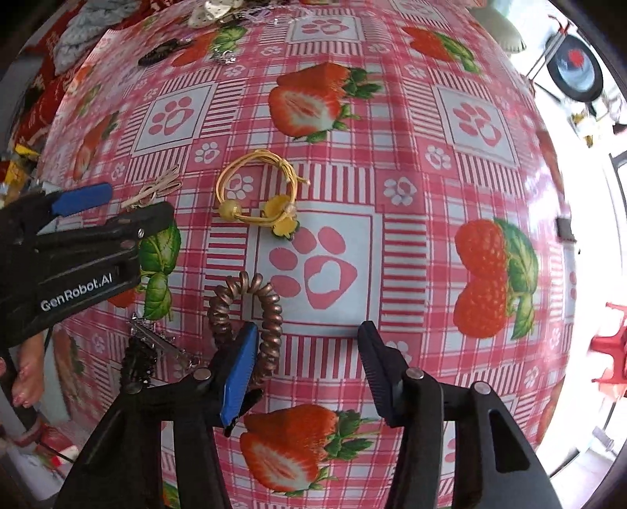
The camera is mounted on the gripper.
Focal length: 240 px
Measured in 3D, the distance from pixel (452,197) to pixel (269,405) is 170 mm.
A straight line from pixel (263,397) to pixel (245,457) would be 56 mm long.
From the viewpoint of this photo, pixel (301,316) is 129 mm away.
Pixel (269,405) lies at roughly 125 mm from the camera.
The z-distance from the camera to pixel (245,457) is 123 mm.
